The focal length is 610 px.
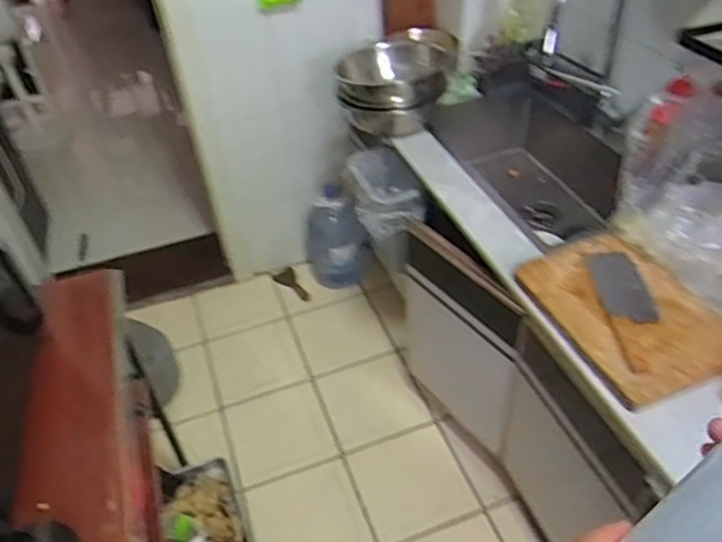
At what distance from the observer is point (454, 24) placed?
1.765 metres

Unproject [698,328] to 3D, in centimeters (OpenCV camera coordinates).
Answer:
(55.9, 9.5, 101.6)

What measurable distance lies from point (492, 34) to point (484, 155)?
338 mm

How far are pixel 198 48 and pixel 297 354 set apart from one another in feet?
3.217

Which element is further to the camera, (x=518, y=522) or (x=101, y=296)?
(x=518, y=522)

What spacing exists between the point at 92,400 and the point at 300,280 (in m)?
1.163

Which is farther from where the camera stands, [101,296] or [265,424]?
[265,424]

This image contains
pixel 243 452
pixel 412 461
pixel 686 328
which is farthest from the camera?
pixel 243 452

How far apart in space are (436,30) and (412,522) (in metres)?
1.352

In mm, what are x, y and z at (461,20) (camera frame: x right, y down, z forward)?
(285, -708, 1740)

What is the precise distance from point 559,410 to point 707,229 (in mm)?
428

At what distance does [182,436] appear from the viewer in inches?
67.77

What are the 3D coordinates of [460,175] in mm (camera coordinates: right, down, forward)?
(228, -217, 1402)

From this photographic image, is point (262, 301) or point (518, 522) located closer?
point (518, 522)

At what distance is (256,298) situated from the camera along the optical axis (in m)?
2.187

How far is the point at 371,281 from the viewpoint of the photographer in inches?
84.37

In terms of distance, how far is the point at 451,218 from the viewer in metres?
1.351

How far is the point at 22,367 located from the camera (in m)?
1.005

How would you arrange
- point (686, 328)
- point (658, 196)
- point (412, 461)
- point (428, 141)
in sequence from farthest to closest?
point (412, 461)
point (428, 141)
point (658, 196)
point (686, 328)

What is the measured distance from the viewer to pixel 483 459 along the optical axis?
5.410 feet

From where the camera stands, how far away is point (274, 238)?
2170 millimetres

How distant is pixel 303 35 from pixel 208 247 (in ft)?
2.671

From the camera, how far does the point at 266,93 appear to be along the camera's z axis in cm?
186.2
